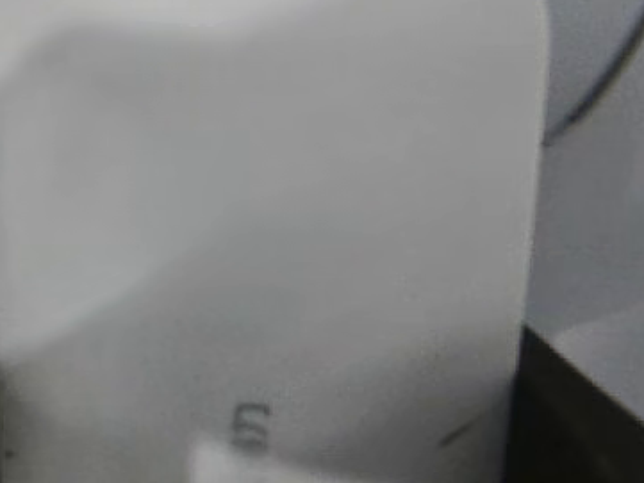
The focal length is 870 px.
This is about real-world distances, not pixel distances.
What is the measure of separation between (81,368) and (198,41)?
0.126 ft

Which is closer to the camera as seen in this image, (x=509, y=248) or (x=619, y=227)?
(x=509, y=248)

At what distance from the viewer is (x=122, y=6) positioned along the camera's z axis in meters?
0.086

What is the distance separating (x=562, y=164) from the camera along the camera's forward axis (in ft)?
0.442

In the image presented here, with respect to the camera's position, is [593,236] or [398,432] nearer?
[398,432]

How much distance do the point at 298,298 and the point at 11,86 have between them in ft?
0.124

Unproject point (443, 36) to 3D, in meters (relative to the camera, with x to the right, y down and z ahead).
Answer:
(0.012, -0.021, 0.089)

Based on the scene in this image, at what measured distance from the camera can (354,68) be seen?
89 mm

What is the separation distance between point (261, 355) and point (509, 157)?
3.4cm

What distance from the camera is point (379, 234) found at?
94 millimetres

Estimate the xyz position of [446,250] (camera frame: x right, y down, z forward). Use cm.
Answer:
(1.3, 0.1, 9.6)

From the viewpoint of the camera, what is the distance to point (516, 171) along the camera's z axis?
94 millimetres

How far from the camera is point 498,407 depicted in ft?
0.335

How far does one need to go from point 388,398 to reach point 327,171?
27 mm

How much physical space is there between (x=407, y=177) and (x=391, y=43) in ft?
0.046

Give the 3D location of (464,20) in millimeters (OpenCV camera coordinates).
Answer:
(14, -22, 89)

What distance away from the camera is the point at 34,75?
87 millimetres

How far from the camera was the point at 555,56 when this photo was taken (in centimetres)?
12.7

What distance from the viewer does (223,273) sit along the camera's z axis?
0.308ft

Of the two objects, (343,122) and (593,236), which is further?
(593,236)
